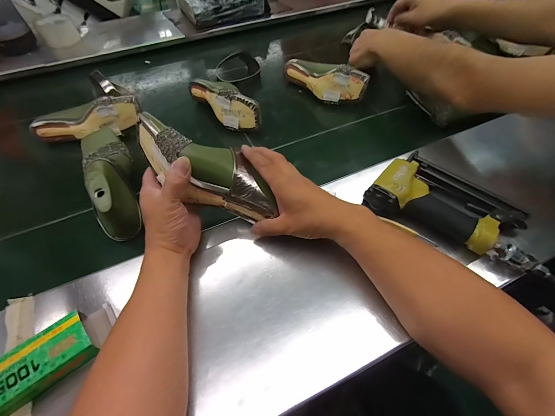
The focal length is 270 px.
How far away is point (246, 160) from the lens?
1.233 ft

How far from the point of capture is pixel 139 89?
0.703m

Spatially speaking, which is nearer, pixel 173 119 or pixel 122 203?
pixel 122 203

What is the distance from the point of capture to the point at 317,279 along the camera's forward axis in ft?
1.165

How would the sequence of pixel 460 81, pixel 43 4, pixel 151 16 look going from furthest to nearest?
pixel 151 16, pixel 43 4, pixel 460 81

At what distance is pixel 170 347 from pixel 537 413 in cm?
32.5

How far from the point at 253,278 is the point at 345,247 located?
126mm

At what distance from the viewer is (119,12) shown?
1.060 meters

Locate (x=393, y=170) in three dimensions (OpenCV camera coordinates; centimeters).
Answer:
(17.5, -5.7, 41.0)

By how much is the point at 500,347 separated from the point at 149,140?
422 millimetres

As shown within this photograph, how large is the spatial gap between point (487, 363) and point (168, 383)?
0.972 ft

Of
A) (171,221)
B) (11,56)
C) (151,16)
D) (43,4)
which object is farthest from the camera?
(151,16)

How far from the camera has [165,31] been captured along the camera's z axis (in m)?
1.173

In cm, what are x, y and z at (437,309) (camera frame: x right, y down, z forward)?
(16.4, 10.4, 27.8)

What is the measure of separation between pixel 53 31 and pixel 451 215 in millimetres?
1092

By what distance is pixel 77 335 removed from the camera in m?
0.294

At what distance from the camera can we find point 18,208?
3.400ft

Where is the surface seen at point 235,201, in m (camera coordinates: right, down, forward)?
(-0.057, -0.008, 0.366)

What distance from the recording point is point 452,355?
269 millimetres

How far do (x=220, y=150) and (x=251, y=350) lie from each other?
253 millimetres

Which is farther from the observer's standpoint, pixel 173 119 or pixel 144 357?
pixel 173 119

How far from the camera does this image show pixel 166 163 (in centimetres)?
32.8
